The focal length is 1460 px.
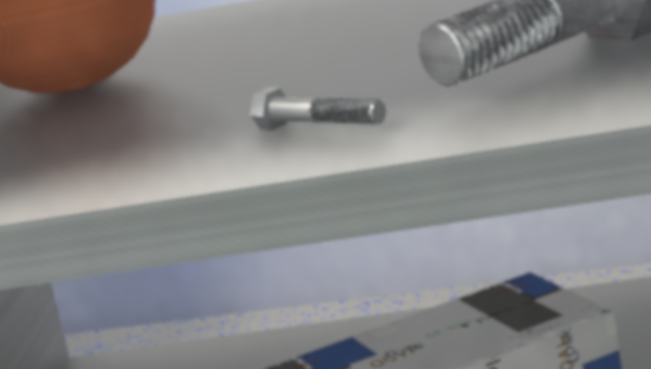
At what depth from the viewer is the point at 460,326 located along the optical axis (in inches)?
17.89

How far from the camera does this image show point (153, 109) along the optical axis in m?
0.401

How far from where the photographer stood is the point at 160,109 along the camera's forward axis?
399mm

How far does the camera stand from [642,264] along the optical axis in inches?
109.14

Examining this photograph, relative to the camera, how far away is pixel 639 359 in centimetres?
49.8

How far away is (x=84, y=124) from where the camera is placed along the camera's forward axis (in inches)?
15.74
